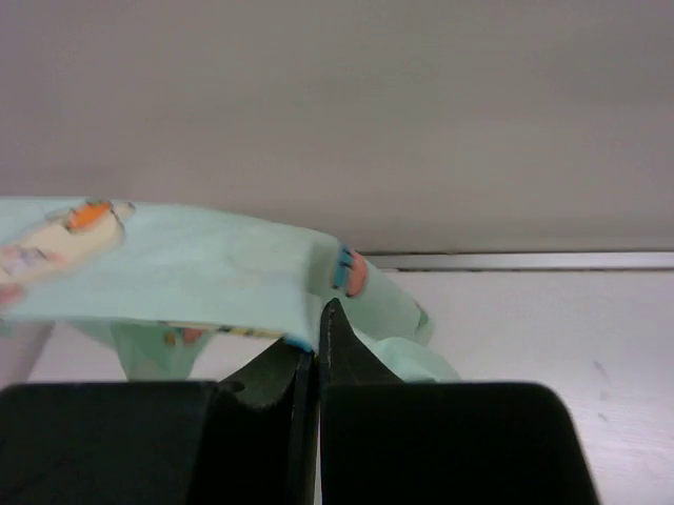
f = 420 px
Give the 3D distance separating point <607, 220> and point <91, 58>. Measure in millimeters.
576 millimeters.
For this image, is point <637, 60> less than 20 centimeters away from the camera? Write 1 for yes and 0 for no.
0
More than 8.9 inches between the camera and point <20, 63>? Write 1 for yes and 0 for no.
1
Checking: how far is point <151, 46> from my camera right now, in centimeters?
37.2 centimeters.
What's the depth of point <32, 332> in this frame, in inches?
27.5 inches.
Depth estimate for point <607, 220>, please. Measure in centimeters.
48.1 centimeters.
